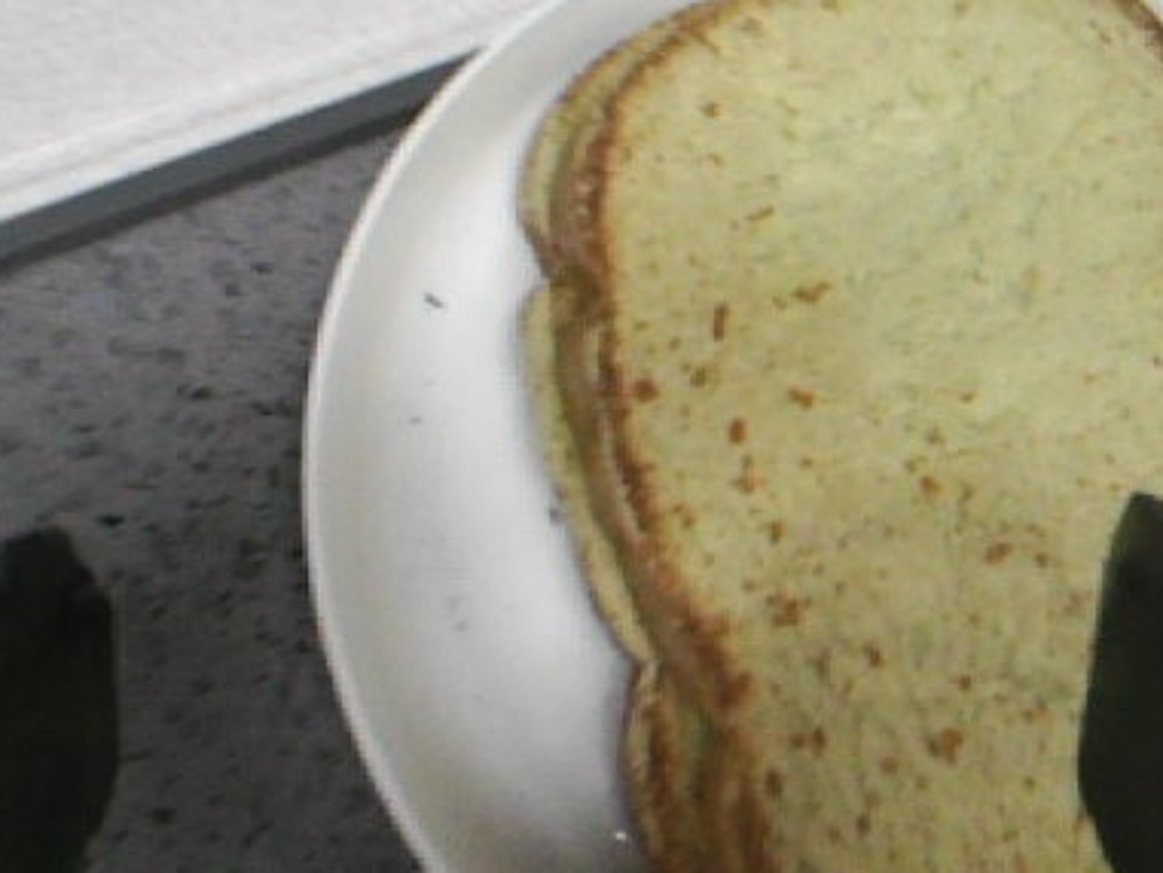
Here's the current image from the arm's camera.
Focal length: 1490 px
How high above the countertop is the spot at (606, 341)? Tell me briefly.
It's 3.7 cm up.

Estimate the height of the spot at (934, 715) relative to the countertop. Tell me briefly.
It's 4.0 cm up.

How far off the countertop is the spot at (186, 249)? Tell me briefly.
It's 0.0 cm up.

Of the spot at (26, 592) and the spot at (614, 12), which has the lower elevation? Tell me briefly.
The spot at (614, 12) is lower.

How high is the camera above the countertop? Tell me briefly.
The camera is at 21.9 cm.

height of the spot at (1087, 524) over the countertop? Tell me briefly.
It's 4.1 cm up.

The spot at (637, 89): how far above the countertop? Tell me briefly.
It's 3.6 cm up.

